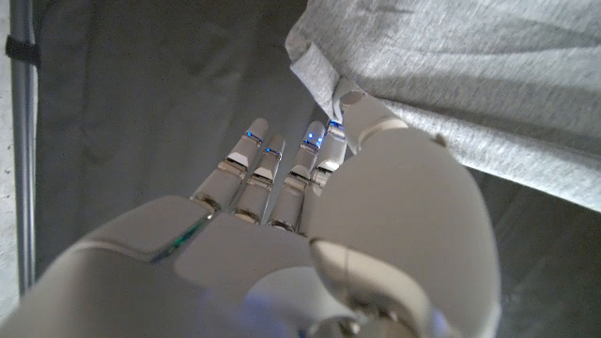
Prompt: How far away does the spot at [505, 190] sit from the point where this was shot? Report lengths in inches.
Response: 13.0 in

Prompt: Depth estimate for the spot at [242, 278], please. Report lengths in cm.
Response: 5.8 cm

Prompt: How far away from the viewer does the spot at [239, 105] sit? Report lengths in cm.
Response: 29.2 cm

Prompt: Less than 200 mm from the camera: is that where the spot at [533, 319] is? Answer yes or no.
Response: no

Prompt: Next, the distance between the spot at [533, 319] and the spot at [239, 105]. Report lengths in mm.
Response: 657 mm

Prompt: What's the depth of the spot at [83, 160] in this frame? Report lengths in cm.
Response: 31.7 cm

